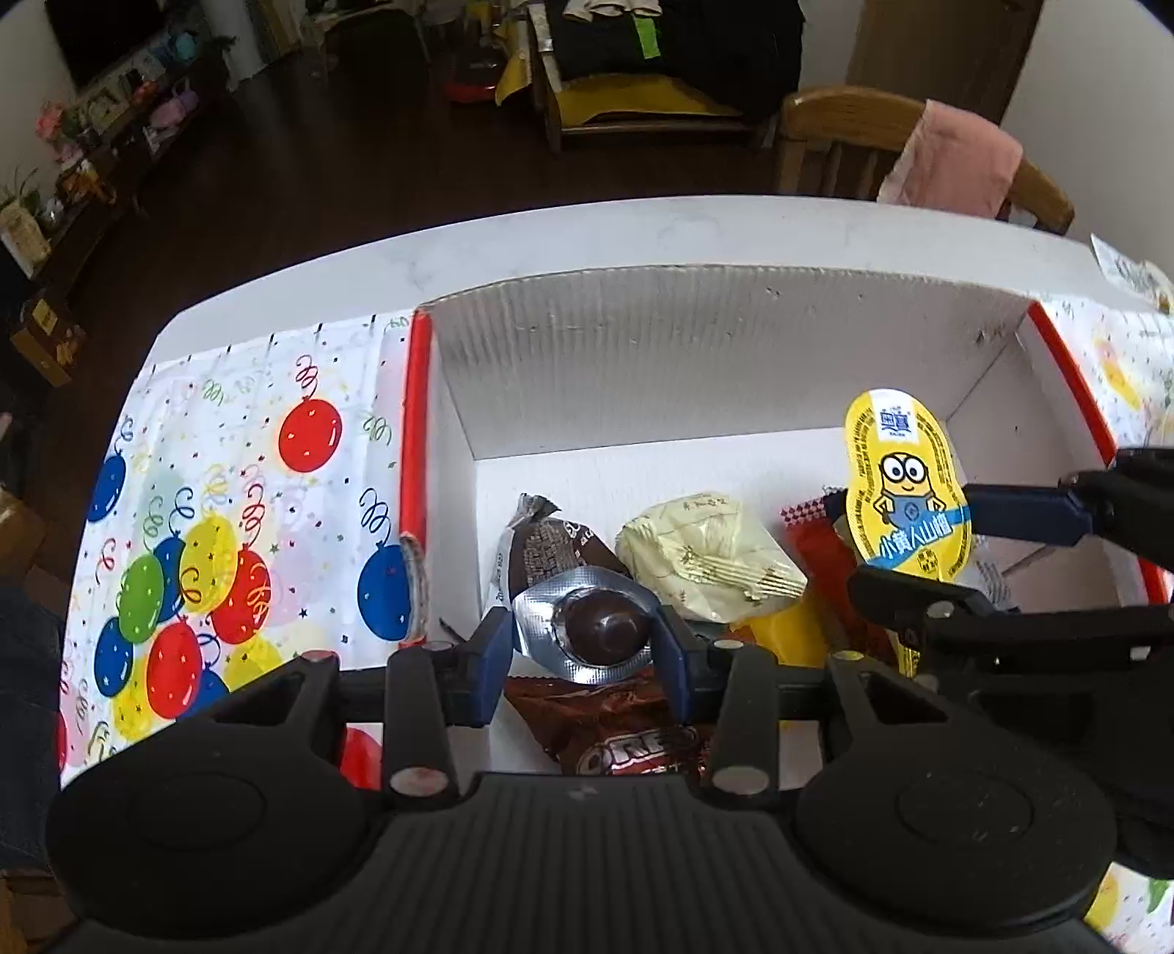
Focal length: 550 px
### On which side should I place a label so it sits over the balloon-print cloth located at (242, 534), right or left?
Left.

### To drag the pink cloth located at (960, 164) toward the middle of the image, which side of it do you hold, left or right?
Left.

